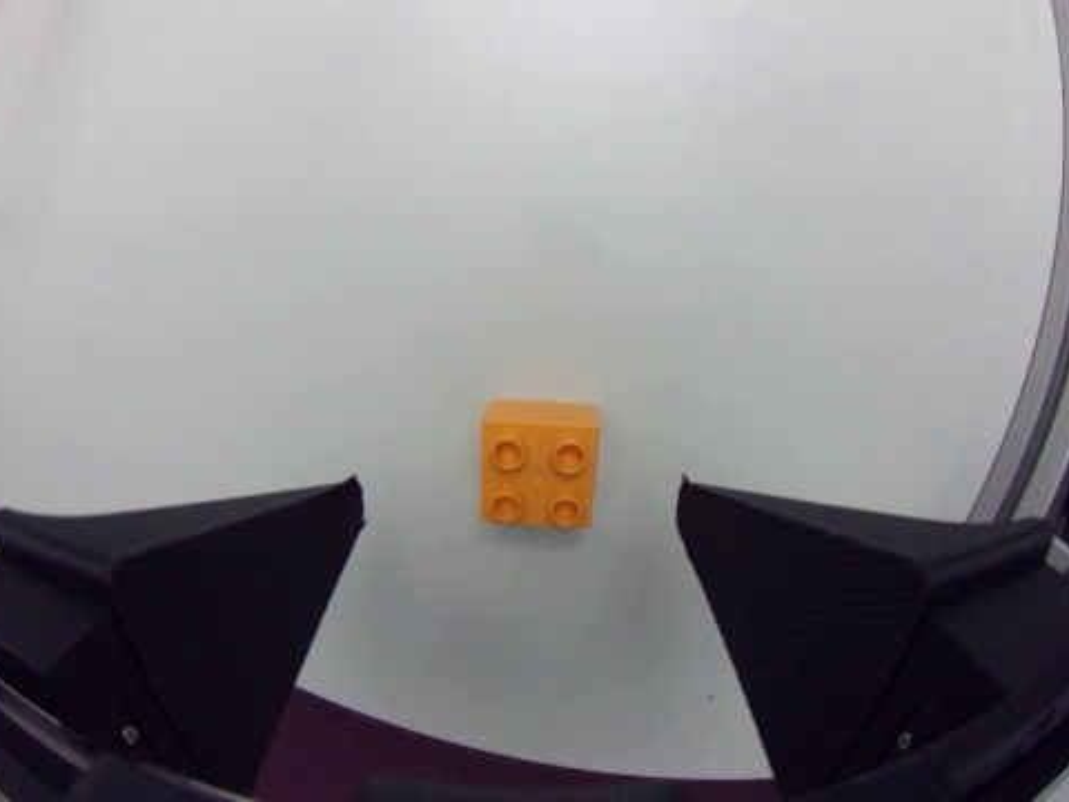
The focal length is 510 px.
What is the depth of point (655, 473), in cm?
15.2
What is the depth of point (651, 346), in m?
0.143
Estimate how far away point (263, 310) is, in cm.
15.3
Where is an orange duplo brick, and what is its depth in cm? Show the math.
Location: (535, 433)
Endpoints: (479, 459), (595, 467)
Apparent size = sqrt((595 - 479)^2 + (467 - 459)^2) = 116 px
Real size: about 3.1 cm
Distance from the camera = focal length * real size / apparent size = 510 * 3.1 / 116 = 13.6 cm
